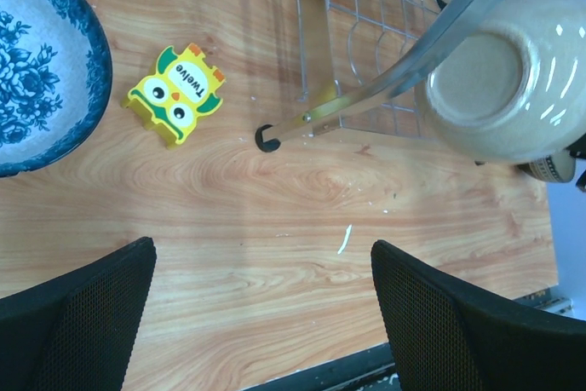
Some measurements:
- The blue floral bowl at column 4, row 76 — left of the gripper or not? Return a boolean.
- True
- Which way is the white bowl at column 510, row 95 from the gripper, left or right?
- To bring the tool in line with the white bowl at column 510, row 95, nudge it right.
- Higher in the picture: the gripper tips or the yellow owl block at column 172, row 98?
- The yellow owl block at column 172, row 98 is higher in the picture.
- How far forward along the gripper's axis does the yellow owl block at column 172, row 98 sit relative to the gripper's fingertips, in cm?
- The axial distance from the jaws to the yellow owl block at column 172, row 98 is 13.4 centimeters.
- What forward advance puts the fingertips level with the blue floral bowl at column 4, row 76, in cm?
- Counting only the direction the gripper points, the blue floral bowl at column 4, row 76 is ahead of the jaw tips by 10.1 centimeters.
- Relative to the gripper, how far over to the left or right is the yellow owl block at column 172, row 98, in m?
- In the left-right direction, the yellow owl block at column 172, row 98 is displaced from the claw by 0.064 meters left.
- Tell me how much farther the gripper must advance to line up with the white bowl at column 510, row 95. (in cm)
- Measured along the approach axis, the fingertips are short of the white bowl at column 510, row 95 by 10.3 centimeters.
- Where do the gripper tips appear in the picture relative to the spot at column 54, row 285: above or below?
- The gripper tips appear above the spot at column 54, row 285 in the picture.
